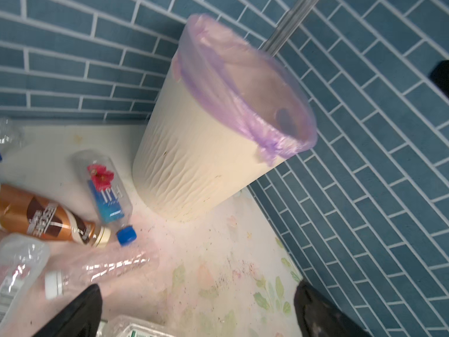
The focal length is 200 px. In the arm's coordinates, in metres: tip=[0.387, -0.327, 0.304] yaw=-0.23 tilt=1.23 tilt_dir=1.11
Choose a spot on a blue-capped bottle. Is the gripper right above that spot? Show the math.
Blue-capped bottle: at (109, 194)
Where the gripper would land: (85, 335)
Error right in the image: about -0.031 m (measured in the arm's xy plane; from this camera angle, the point appears right of the landing spot)
Error up in the image: about 0.181 m
Image right, in the arm's axes = (cos(yaw), sin(yaw)) = (cos(-0.23), sin(-0.23)) = (0.974, -0.228)
Image up, in the arm's axes = (-sin(yaw), cos(yaw)) = (0.228, 0.974)
Move = error right * image right + error up * image up = -0.031 * (0.974, -0.228) + 0.181 * (0.228, 0.974) = (0.011, 0.183) m
New position = tip + move = (0.387, -0.327) + (0.011, 0.183) = (0.398, -0.144) m
Distance to move = sqrt(0.011^2 + 0.183^2) = 0.183 m
Lined up (within 0.02 m)? 0.183 >= 0.02, so no
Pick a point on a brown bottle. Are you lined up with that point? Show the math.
Brown bottle: at (39, 216)
Where the gripper would land: (85, 335)
Error right in the image: about -0.108 m
Error up in the image: about 0.119 m
Image right, in the arm's axes = (cos(yaw), sin(yaw)) = (cos(-0.23), sin(-0.23)) = (0.974, -0.228)
Image up, in the arm's axes = (-sin(yaw), cos(yaw)) = (0.228, 0.974)
Move = error right * image right + error up * image up = -0.108 * (0.974, -0.228) + 0.119 * (0.228, 0.974) = (-0.078, 0.141) m
New position = tip + move = (0.387, -0.327) + (-0.078, 0.141) = (0.309, -0.186) m
Distance to move = sqrt((-0.078)^2 + 0.141^2) = 0.161 m
Lined up (within 0.02 m)? 0.161 >= 0.02, so no
